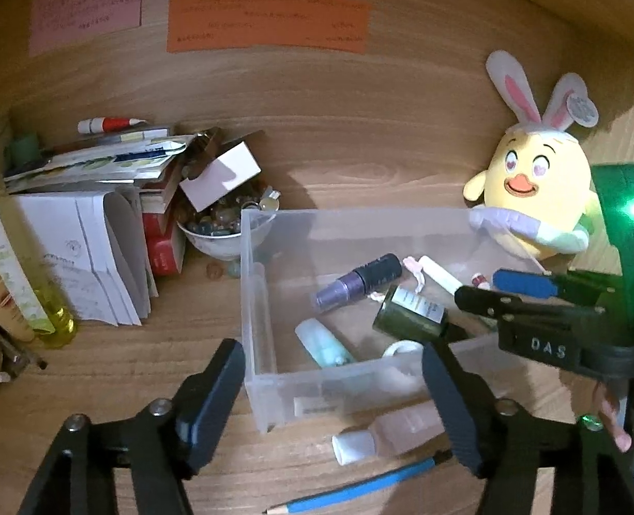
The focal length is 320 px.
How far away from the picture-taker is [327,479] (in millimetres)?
170

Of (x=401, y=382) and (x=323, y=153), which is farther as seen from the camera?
(x=323, y=153)

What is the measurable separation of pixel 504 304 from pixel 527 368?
0.435 ft

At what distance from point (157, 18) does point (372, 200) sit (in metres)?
0.350

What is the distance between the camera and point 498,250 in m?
0.296

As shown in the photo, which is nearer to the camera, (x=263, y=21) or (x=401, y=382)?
(x=401, y=382)

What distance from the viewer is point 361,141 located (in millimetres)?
365

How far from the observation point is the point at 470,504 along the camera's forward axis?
0.488 feet

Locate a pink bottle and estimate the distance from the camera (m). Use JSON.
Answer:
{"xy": [387, 433], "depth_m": 0.187}

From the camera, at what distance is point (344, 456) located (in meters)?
0.169

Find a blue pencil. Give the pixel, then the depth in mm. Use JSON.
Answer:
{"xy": [356, 489], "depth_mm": 160}

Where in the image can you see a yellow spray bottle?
(9, 239)

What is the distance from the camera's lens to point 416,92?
0.334 metres

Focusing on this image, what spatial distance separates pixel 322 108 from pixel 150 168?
0.206m

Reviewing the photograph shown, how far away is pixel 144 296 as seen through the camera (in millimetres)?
262

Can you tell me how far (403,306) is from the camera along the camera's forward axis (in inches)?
9.49

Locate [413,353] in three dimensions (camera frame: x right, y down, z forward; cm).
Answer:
(5.4, 5.4, 16.7)

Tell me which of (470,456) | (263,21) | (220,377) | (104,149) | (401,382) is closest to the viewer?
(470,456)

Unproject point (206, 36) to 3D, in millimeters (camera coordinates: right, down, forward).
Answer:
(-115, -223, 251)

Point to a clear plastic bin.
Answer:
(257,301)

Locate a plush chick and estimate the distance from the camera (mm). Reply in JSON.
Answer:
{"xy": [537, 197], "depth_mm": 303}

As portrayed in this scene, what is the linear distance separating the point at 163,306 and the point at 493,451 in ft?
0.952
